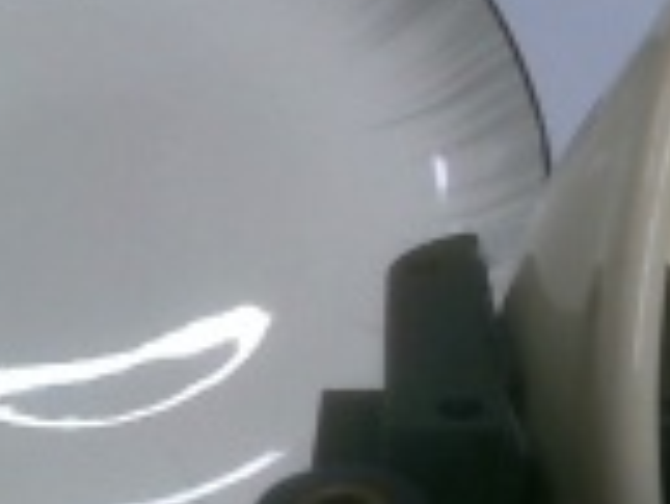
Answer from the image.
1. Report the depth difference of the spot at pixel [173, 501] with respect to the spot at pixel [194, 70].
-0.043 m.
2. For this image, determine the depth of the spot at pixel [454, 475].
0.073 m.
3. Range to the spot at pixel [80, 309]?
0.200 m.
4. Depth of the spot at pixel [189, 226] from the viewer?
0.214 m.
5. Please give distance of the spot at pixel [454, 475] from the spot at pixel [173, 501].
0.121 m.
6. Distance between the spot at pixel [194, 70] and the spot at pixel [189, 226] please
0.035 m.
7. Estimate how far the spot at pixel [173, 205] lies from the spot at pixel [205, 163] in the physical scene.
0.011 m.
